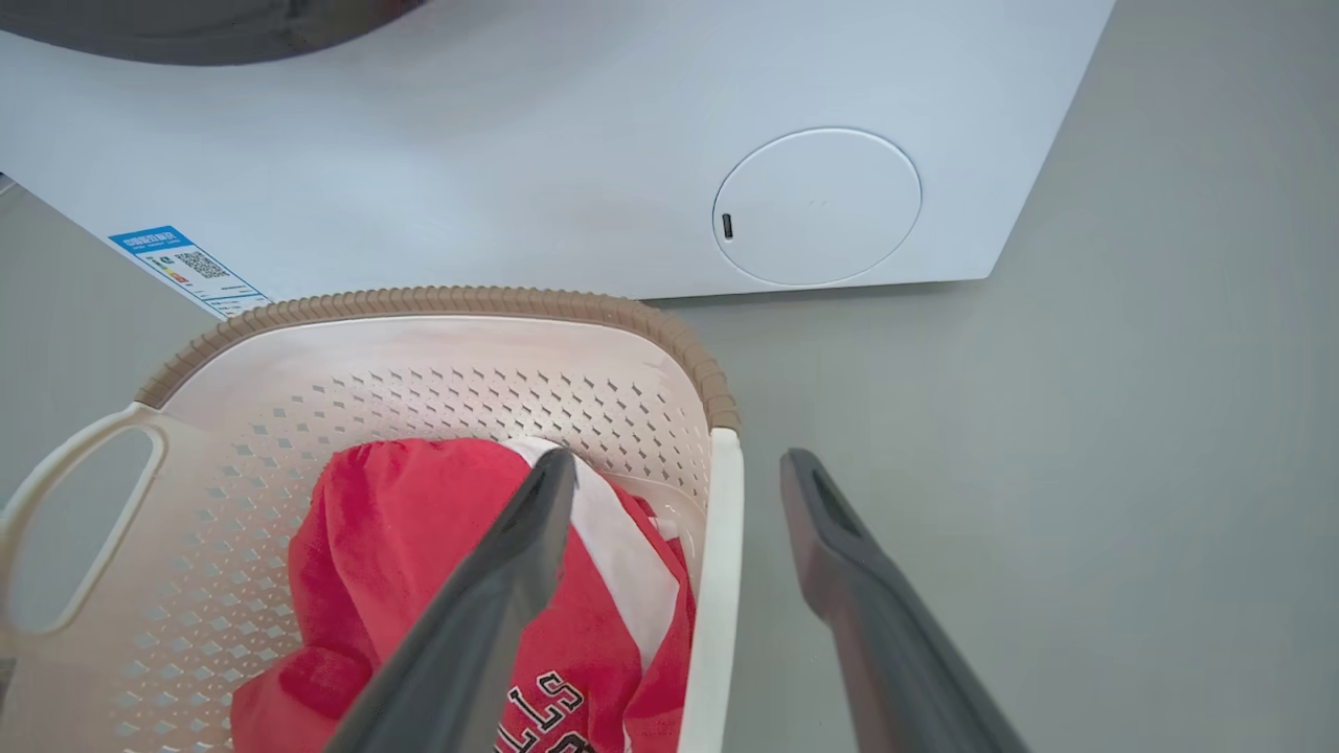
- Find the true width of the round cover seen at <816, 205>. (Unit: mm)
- 118 mm
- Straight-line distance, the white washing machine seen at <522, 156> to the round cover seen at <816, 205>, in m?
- 0.170 m
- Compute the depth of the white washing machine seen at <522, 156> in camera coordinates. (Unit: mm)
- 287 mm
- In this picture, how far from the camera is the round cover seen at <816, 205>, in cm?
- 30.1 cm
